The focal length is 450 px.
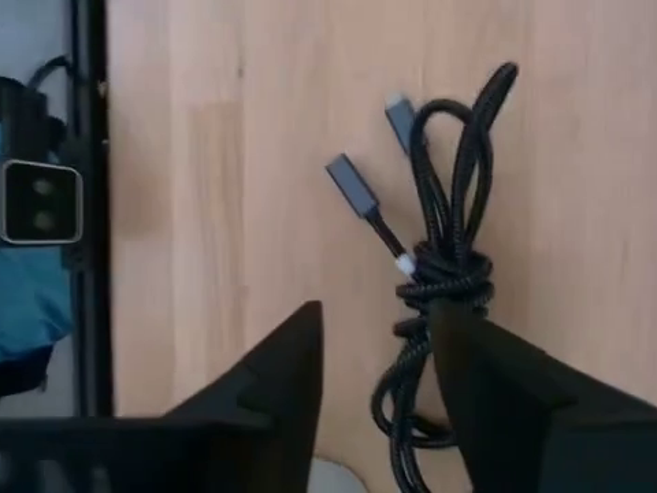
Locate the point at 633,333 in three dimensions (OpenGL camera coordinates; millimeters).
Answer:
(127, -36, -180)

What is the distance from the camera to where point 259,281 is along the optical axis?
240 millimetres

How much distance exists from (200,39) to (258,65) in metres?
0.040

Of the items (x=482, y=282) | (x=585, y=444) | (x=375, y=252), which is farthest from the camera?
(x=375, y=252)

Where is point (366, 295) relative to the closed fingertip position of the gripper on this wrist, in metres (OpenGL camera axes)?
(0.006, -0.005, -0.110)

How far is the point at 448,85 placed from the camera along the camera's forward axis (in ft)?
0.658

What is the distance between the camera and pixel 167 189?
0.847ft

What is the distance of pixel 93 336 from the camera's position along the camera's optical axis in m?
0.275

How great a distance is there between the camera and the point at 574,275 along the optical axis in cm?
18.6

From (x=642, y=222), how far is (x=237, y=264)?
192 mm

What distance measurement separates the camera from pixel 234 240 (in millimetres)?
244

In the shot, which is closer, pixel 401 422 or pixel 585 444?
pixel 585 444

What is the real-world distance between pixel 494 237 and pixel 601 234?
0.043 m

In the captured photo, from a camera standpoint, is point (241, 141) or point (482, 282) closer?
point (482, 282)

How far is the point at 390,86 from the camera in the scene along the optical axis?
0.210 meters

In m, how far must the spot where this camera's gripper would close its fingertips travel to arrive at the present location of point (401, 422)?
0.104

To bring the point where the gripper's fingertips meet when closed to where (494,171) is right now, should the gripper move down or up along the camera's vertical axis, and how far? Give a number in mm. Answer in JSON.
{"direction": "up", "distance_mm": 52}

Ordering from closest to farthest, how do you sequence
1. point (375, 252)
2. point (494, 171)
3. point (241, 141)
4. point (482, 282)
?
point (482, 282), point (494, 171), point (375, 252), point (241, 141)

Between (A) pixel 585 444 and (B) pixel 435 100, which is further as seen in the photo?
(B) pixel 435 100

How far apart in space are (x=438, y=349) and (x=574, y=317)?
0.121 m

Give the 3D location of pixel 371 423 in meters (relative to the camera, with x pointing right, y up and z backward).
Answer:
(0.022, -0.089, -0.221)

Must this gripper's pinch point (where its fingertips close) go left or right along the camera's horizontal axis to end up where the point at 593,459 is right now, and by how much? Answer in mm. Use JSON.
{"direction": "right", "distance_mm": 17}

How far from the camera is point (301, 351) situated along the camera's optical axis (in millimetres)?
77

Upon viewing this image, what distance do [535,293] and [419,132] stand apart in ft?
0.286

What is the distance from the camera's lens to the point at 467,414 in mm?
82

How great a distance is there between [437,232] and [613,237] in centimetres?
7.4

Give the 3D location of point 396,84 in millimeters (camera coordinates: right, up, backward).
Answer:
(32, 77, -209)
